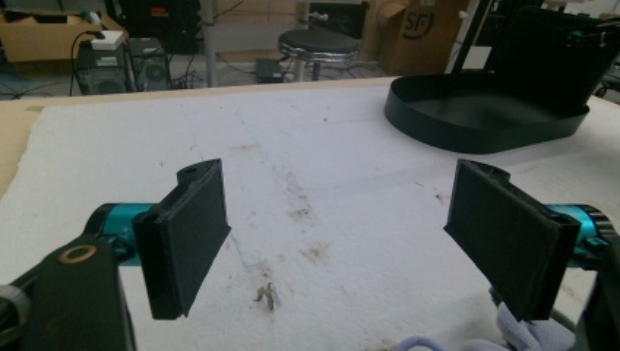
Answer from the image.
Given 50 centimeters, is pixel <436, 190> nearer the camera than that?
yes
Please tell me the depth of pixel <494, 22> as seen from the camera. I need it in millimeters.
2351 millimeters
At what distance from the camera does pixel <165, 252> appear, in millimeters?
66 millimeters
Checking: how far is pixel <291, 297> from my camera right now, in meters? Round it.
0.18 meters
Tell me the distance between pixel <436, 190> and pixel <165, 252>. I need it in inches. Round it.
10 inches
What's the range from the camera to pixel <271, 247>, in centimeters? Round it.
20 centimeters
